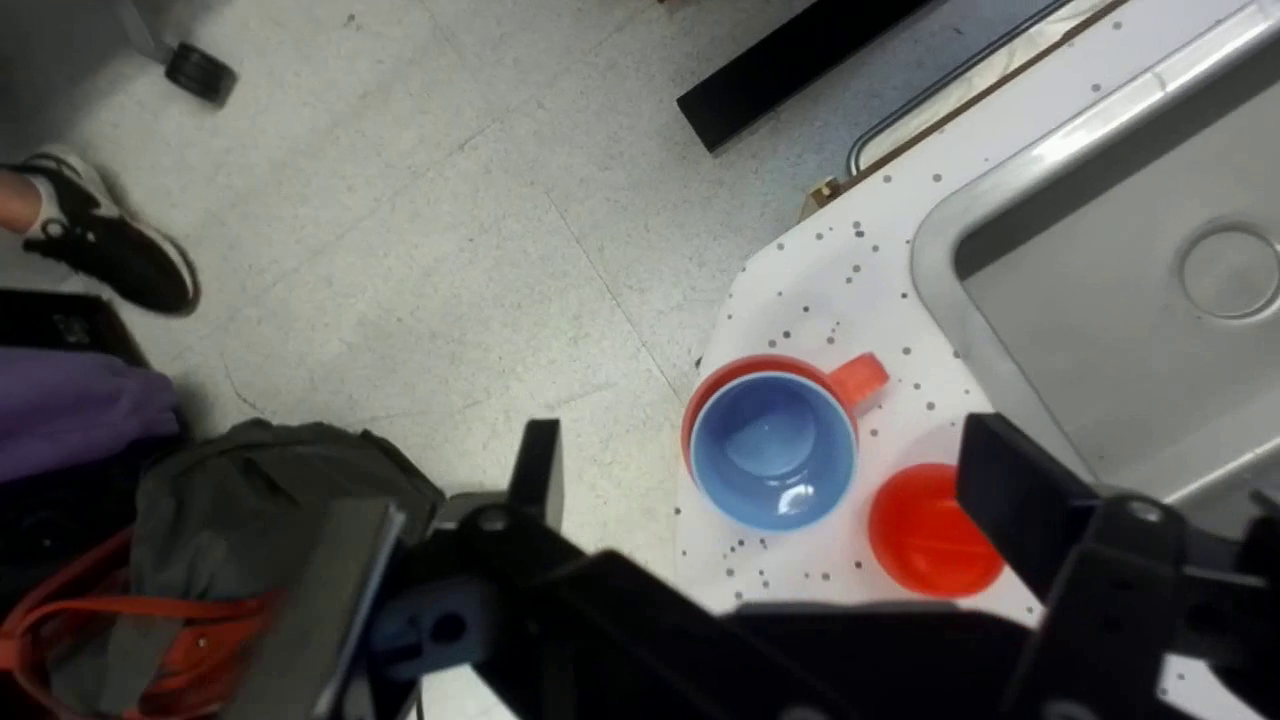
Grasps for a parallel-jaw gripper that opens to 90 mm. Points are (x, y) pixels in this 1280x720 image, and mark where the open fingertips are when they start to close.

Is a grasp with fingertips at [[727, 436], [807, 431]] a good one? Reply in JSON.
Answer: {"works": false, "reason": "too_narrow"}

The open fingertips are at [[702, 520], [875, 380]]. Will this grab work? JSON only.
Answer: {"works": true}

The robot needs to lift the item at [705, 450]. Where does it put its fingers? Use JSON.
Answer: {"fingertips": [[659, 436], [880, 430]]}

